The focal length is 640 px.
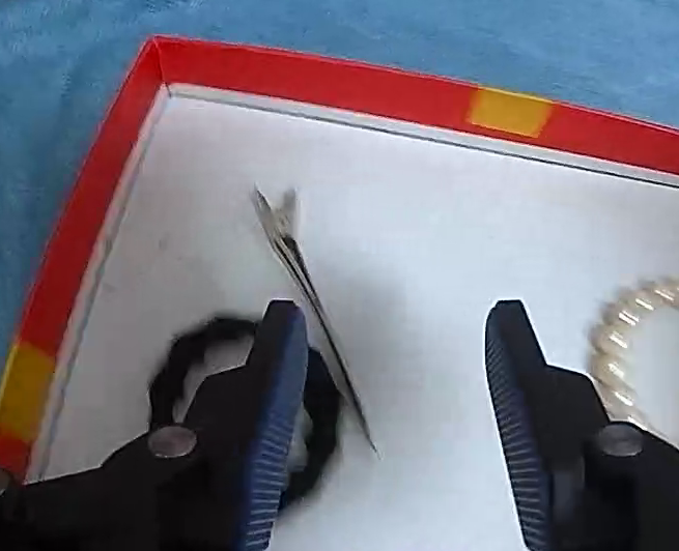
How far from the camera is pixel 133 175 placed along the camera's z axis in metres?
0.203

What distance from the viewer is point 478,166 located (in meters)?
0.213

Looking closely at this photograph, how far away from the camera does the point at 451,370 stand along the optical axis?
0.188 meters

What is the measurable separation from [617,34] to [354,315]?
0.574ft

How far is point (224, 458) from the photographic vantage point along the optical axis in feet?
0.271

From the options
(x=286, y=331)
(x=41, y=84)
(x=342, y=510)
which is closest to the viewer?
(x=286, y=331)

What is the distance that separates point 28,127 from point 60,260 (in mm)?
71

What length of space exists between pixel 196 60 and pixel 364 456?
138mm

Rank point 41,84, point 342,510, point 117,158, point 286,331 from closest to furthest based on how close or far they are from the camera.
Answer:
point 286,331 < point 342,510 < point 117,158 < point 41,84

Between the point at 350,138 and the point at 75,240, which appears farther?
the point at 350,138

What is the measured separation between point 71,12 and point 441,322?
18.9 cm

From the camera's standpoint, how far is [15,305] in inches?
7.38

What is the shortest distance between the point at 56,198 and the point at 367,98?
112 millimetres

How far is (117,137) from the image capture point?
0.631 ft

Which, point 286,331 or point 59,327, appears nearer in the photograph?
point 286,331

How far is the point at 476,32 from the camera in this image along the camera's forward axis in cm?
24.0

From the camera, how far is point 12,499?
0.077 m

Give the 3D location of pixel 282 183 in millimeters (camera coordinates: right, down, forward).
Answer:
(-19, -30, 207)

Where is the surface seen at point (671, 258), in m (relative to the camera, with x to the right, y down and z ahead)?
(0.117, -0.002, 0.205)

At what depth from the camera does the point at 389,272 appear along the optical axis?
0.648ft

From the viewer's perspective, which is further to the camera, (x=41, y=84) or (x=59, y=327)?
(x=41, y=84)

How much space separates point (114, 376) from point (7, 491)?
4.10 inches

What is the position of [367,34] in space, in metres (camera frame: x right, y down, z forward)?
(0.010, -0.093, 0.235)
